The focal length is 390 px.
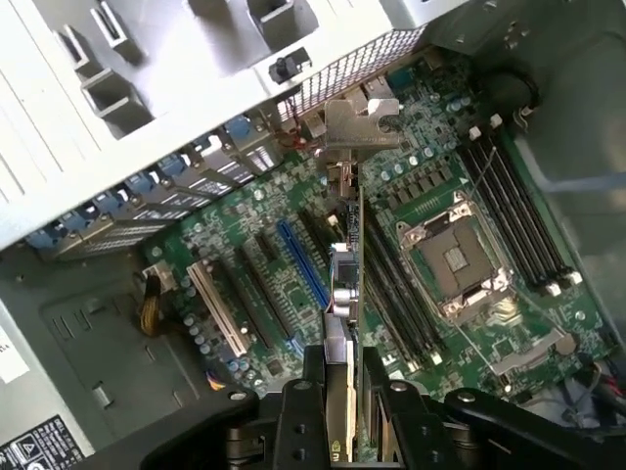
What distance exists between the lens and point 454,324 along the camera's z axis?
0.327 m

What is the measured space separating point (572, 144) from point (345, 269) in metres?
0.224

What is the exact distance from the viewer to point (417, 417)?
8.8 centimetres

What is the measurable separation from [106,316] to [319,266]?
0.537 ft

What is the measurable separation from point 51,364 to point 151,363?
8.4 centimetres

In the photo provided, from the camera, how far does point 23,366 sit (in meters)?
0.184

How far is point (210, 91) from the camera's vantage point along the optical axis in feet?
0.569

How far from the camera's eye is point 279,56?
174mm

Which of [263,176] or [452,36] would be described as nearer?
[452,36]

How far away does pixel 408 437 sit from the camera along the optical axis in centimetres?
7.9

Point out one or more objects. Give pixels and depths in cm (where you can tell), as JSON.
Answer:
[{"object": "CPU socket", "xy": [456, 260], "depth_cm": 32.7}, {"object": "bracket", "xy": [358, 122]}, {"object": "gpu", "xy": [344, 284], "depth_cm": 15.0}]

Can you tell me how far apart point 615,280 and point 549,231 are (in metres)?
0.060

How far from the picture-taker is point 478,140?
31.9cm

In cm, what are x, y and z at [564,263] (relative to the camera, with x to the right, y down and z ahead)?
(21.9, 2.1, 33.0)

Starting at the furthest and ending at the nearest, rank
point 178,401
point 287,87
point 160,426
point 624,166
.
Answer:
point 178,401 > point 624,166 > point 287,87 > point 160,426

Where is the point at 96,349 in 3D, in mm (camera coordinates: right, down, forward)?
(-128, 65, 226)

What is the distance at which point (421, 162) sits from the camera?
32.4 centimetres

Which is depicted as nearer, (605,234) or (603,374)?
(605,234)
